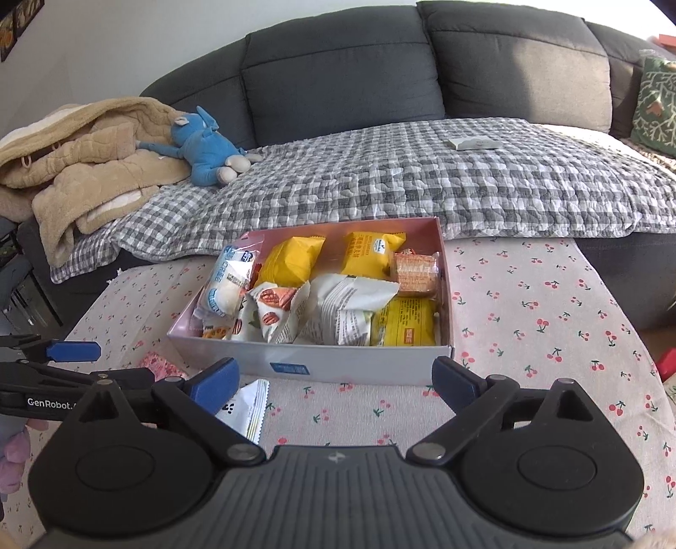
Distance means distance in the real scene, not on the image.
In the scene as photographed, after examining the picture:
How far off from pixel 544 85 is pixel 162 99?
1.258 meters

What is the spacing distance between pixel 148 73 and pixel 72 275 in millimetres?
973

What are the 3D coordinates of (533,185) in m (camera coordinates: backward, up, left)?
(-0.344, 0.136, -0.265)

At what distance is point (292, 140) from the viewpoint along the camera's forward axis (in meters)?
0.825

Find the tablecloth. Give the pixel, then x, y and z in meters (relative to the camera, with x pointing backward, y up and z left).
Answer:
[528, 317], at (-0.254, -0.029, -0.182)

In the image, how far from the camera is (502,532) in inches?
1.22

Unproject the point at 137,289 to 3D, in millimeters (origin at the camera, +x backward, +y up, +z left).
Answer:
(-461, -4, 335)

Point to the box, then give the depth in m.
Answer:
(359, 359), 0.222 m

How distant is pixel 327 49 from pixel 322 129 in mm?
262

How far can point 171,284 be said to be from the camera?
44.7cm

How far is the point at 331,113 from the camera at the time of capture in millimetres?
770

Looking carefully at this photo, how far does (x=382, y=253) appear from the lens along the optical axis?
0.306m

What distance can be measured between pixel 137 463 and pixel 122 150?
0.986 metres

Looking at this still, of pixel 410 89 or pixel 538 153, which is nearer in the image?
pixel 538 153

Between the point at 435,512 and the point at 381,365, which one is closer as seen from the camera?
the point at 435,512

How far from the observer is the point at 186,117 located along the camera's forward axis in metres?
0.725

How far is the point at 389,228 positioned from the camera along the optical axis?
0.364 m

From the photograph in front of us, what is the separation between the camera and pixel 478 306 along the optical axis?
11.10 inches

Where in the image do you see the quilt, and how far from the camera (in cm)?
(423,182), 39.0 cm

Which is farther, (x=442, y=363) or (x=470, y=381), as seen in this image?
(x=442, y=363)
